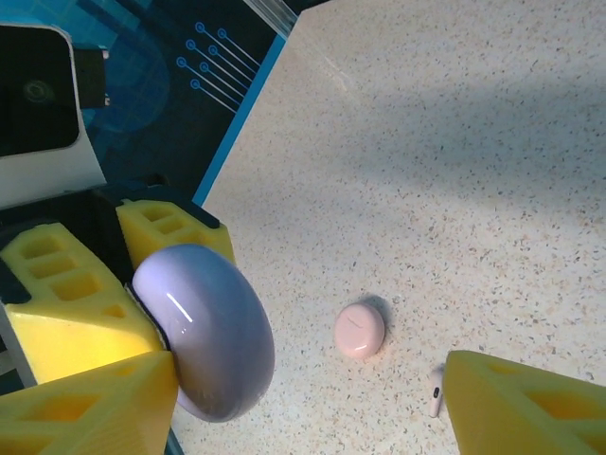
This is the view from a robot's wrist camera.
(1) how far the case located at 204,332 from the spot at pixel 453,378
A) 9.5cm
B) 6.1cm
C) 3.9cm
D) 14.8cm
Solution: B
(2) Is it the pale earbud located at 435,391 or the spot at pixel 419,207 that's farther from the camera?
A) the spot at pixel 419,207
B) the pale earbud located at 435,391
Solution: A
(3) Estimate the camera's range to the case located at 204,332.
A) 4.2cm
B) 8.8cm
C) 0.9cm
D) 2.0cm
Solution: B
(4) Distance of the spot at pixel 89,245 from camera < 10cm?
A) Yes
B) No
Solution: B
